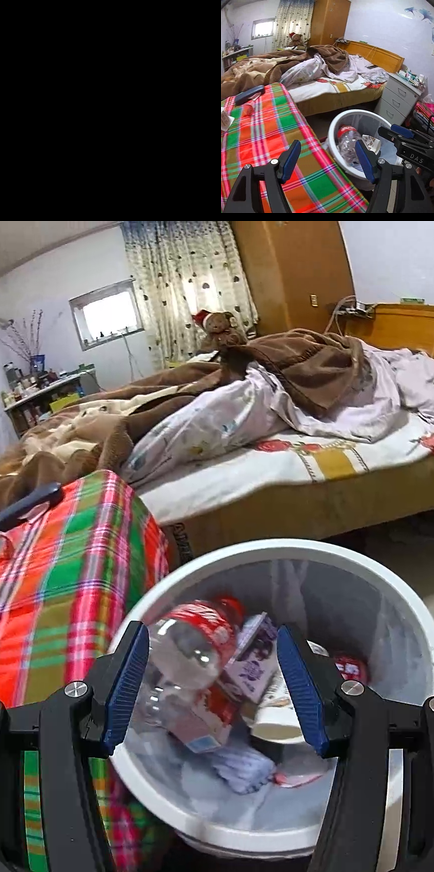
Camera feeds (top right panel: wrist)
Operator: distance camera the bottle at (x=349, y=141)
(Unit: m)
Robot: Around 0.223 meters
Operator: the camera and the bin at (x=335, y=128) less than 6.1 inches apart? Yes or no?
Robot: No
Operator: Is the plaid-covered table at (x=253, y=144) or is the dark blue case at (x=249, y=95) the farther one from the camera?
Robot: The dark blue case
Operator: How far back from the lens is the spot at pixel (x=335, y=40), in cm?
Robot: Around 181.7 centimeters
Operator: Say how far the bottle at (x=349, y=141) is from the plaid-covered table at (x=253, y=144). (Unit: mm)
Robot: Around 237 millimeters
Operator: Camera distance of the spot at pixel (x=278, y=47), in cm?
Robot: Around 192.4 centimeters
